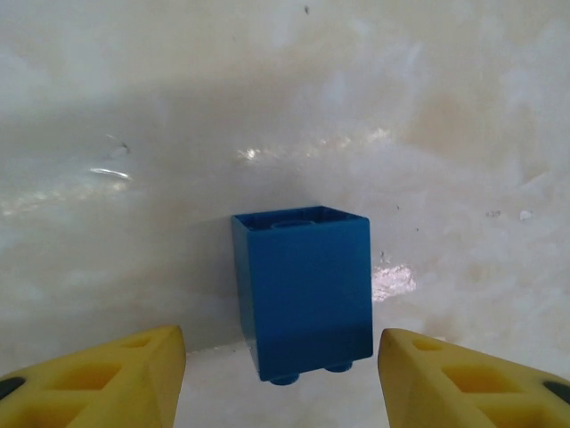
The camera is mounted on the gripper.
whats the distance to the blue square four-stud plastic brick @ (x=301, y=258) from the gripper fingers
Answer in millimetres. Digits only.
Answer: 27
